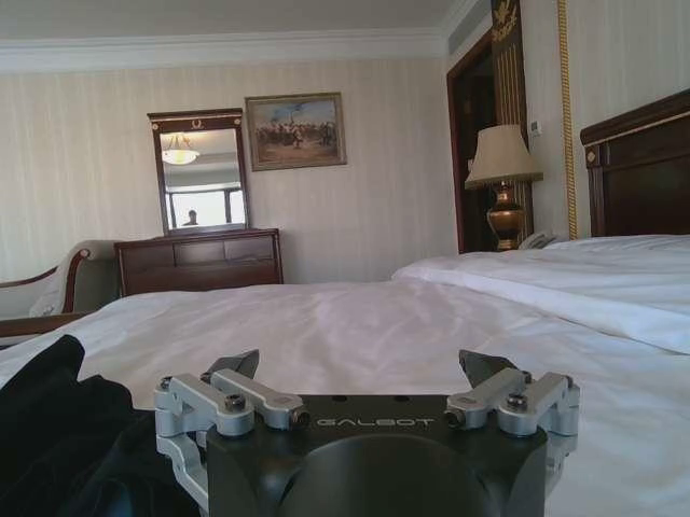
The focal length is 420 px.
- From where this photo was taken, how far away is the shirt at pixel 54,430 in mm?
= 308
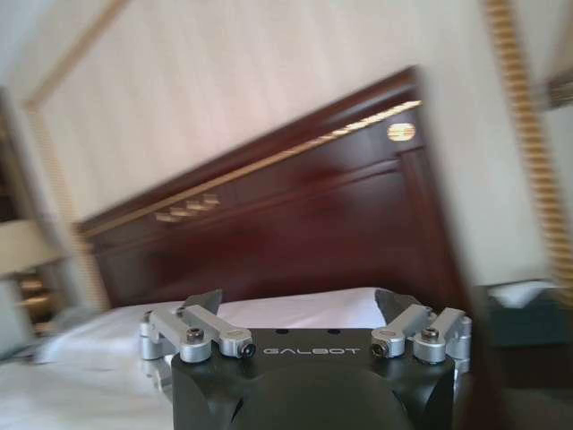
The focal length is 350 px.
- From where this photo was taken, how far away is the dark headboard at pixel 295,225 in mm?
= 1127
